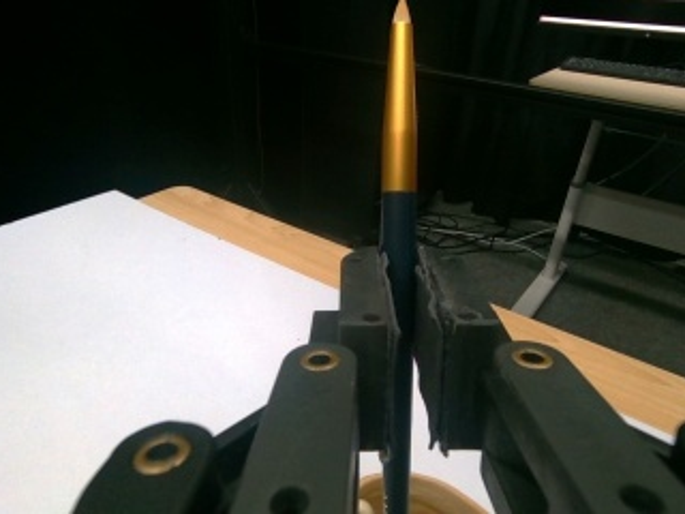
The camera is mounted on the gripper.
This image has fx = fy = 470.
depth order the point at column 215, row 65 vs the point at column 236, row 367 - farther: The point at column 215, row 65
depth order the point at column 123, row 88 vs the point at column 671, row 193 - farther: The point at column 671, row 193
depth order the point at column 125, row 76 vs the point at column 516, row 61 - farther: The point at column 516, row 61
camera range to the point at column 150, row 230: 52.7 cm
d(the point at column 671, row 193, the point at column 516, row 61): 72.7 cm
